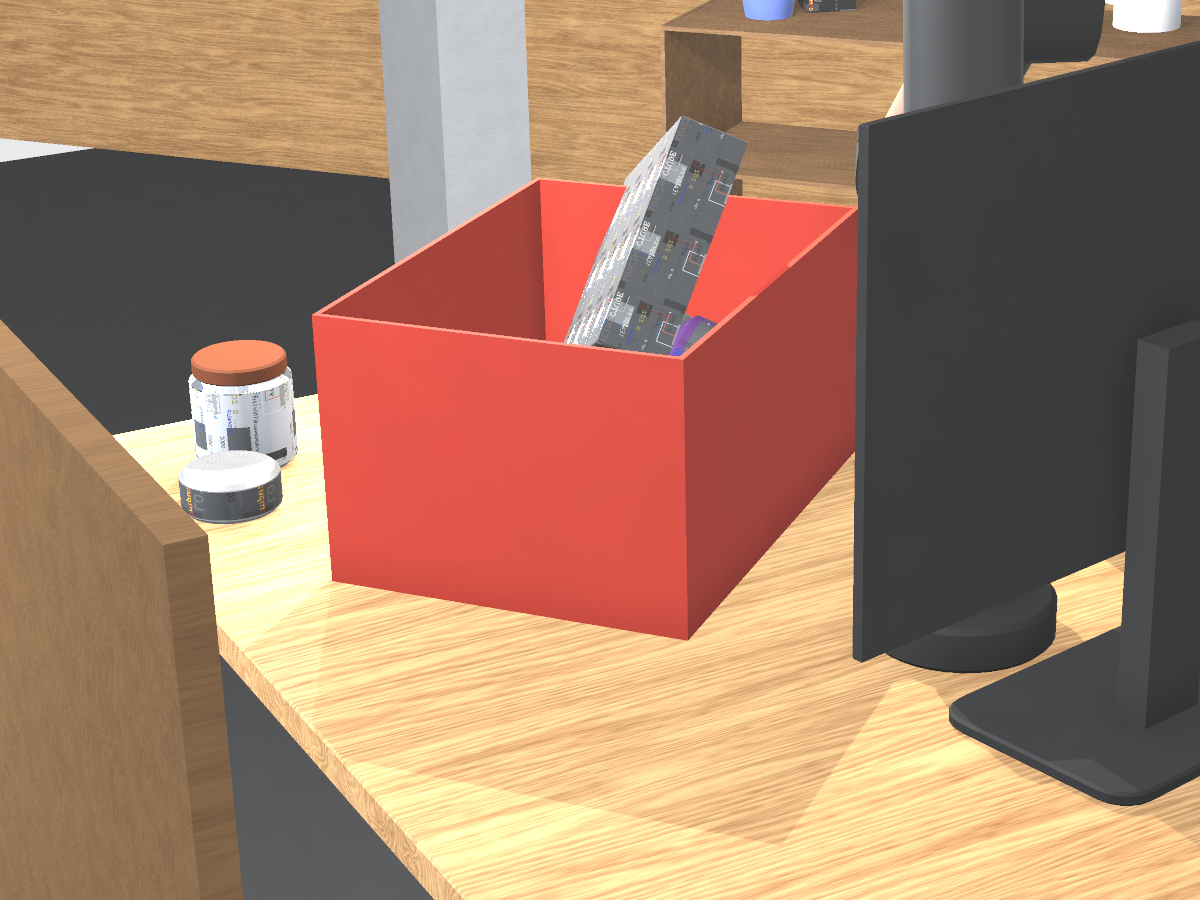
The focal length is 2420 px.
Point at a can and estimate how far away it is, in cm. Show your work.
Pixel: (230, 487)
Opposite edges: (180, 491), (281, 482)
Span in the image = √((281 − 180)² + (491 − 482)²) = 101 px
Actual span ≈ 8.3 cm
Depth = focal length × actual span / span in the image = 2420 × 8.3 / 101 = 198.9 cm
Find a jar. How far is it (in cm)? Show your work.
Pixel: (243, 400)
Opposite edges: (191, 409), (293, 401)
Span in the image = √((293 − 191)² + (409 − 401)²) = 102 px
Actual span ≈ 8.8 cm
Depth = focal length × actual span / span in the image = 2420 × 8.8 / 102 = 208.8 cm
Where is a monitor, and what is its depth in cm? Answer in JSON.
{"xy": [1040, 402], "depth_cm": 149.6}
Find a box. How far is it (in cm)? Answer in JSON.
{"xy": [658, 241], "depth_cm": 187.8}
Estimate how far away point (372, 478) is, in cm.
184.8
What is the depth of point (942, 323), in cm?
141.8
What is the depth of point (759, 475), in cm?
188.8
